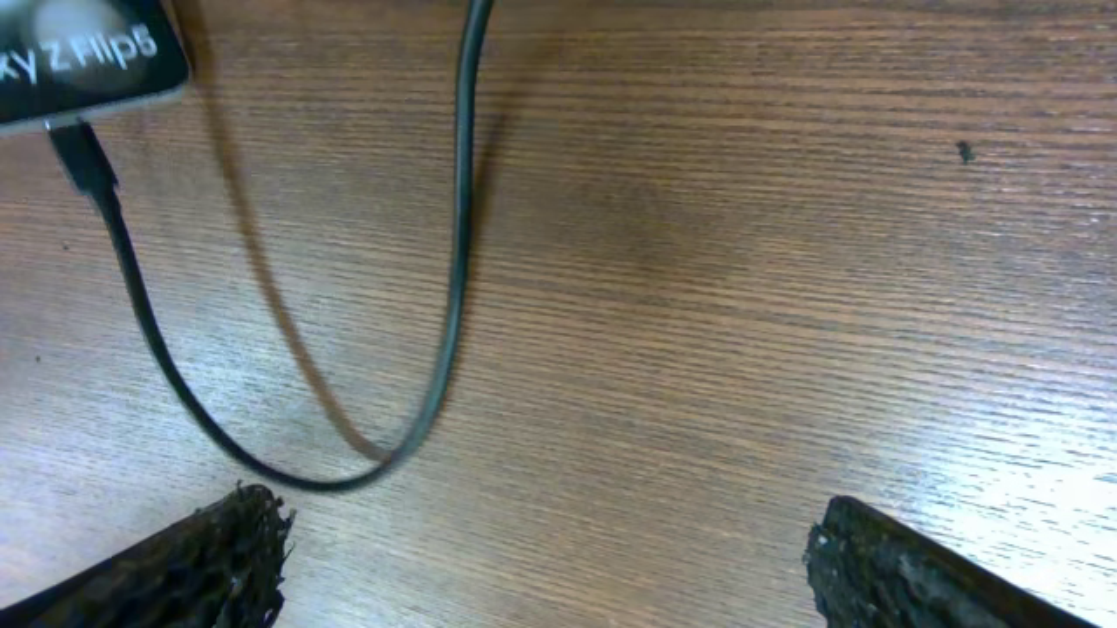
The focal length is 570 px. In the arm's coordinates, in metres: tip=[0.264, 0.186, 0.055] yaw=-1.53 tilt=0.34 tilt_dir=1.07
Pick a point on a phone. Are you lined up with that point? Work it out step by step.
Phone: pixel (91, 51)
Going straight down, the gripper lands at: (623, 380)
Offset right in the picture ≈ -0.140 m
Offset up in the picture ≈ 0.086 m
Picture right, in the arm's axes = (cos(yaw), sin(yaw)) = (cos(-1.53), sin(-1.53)) = (0.041, -0.999)
Picture up, in the arm's axes = (-sin(yaw), cos(yaw)) = (0.999, 0.041)
Move = offset right × picture right + offset up × picture up = -0.140 × (0.041, -0.999) + 0.086 × (0.999, 0.041) = (0.080, 0.143) m
Goal = tip + move = (0.264, 0.186) + (0.080, 0.143) = (0.344, 0.329) m
Distance to move = √(0.080² + 0.143²) = 0.164 m
Lined up (within 0.02 m)? 0.164 ≥ 0.02, so no
